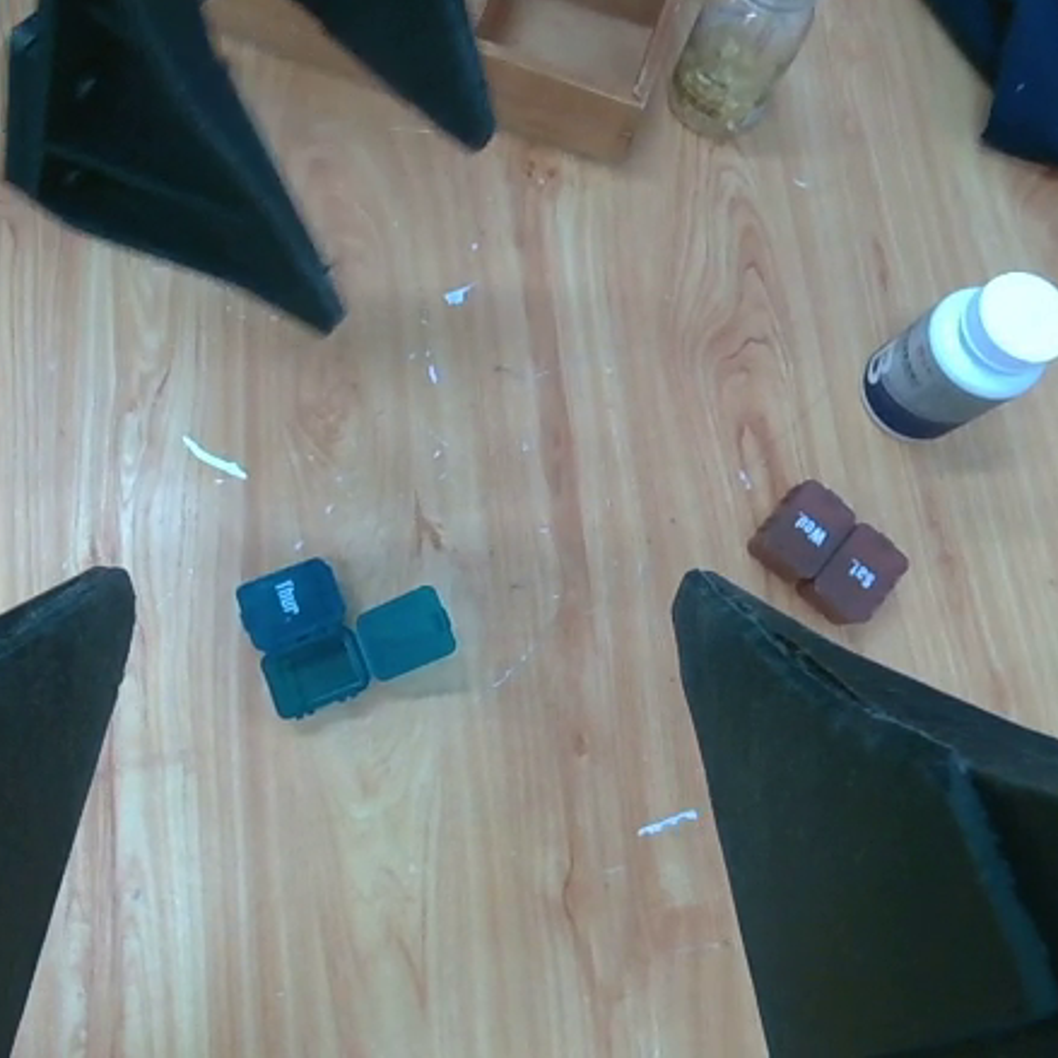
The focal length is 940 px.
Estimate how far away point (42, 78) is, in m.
0.193
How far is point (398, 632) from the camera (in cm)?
36.9
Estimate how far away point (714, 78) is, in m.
0.453
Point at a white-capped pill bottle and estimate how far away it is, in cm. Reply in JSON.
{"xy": [986, 341], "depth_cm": 36.9}
